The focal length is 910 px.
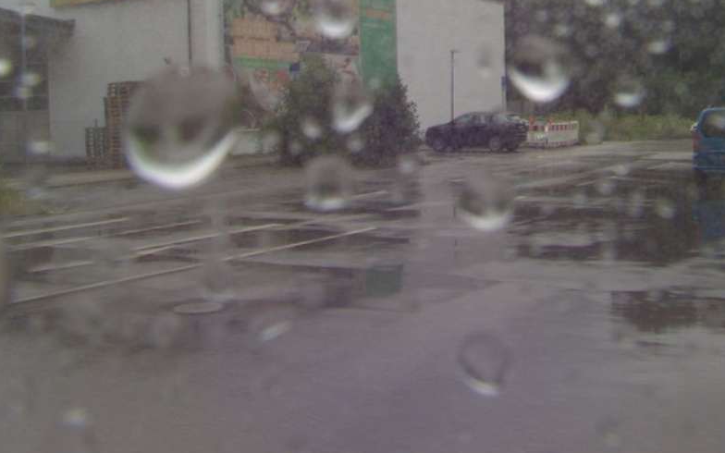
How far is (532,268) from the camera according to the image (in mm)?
9661

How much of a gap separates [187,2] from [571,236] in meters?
24.7

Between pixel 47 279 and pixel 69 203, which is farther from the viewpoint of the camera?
pixel 69 203

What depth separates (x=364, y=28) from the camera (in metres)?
41.2

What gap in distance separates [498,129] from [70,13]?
18.1 m

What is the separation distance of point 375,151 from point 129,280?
20.2 metres

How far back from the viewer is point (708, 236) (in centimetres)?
2093

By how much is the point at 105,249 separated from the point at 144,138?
775 inches

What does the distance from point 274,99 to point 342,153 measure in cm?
795

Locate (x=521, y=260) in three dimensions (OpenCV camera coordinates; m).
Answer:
(1.77, 0.36, 10.14)

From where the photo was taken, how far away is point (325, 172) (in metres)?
25.3

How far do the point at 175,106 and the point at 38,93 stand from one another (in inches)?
603

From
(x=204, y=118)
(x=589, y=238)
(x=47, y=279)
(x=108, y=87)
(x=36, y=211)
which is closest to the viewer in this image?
(x=47, y=279)

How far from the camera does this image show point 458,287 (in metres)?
8.59

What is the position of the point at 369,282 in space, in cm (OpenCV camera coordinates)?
(7, 52, 907)

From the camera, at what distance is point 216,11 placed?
33254mm

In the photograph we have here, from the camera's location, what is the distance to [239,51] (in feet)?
113

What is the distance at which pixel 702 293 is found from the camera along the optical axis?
8190 mm

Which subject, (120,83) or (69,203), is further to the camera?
(120,83)

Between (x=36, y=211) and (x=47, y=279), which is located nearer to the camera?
(x=47, y=279)

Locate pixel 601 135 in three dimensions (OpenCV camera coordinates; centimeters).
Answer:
(1279, -468, 4770)

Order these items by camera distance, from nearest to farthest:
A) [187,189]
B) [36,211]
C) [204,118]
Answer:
[36,211], [187,189], [204,118]

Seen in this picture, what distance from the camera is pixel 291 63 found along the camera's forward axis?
104ft
